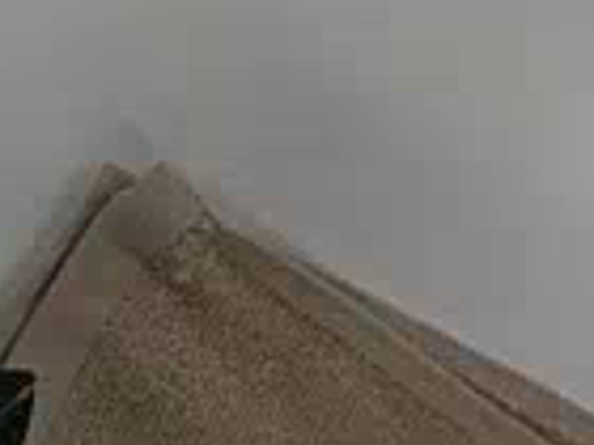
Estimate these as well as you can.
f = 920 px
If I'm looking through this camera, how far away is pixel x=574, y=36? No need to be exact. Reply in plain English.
The scene depth at pixel x=574, y=36 is 12 in.

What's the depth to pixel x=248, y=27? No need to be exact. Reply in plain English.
Measured from the camera, pixel x=248, y=27 is 10 in away.

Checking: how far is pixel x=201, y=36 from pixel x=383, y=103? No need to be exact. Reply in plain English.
The estimated distance from pixel x=383, y=103 to pixel x=201, y=36 is 2 in.

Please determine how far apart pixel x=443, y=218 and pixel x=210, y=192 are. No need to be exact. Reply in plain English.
A straight line from pixel x=443, y=218 to pixel x=210, y=192 would be 3 in long.

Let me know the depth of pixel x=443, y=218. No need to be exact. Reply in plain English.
The scene depth at pixel x=443, y=218 is 11 in.

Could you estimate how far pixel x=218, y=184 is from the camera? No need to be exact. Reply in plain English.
Relative to the camera, pixel x=218, y=184 sits at a depth of 10 in.

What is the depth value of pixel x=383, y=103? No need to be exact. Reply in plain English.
Relative to the camera, pixel x=383, y=103 sits at a depth of 11 in.

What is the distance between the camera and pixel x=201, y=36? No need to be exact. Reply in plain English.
Looking through the camera, pixel x=201, y=36 is about 10 in away.

